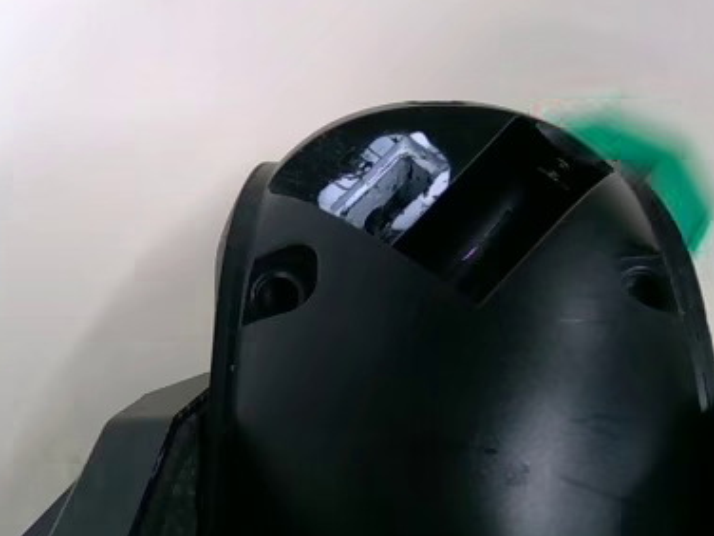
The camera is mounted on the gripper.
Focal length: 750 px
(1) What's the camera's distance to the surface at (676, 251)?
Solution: About 90 millimeters
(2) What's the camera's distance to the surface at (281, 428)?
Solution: About 75 millimeters
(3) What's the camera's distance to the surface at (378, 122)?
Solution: About 97 millimeters
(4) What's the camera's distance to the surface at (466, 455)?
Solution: About 73 millimeters
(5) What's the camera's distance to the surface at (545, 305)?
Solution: About 81 millimeters
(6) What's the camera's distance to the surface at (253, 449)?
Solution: About 75 millimeters
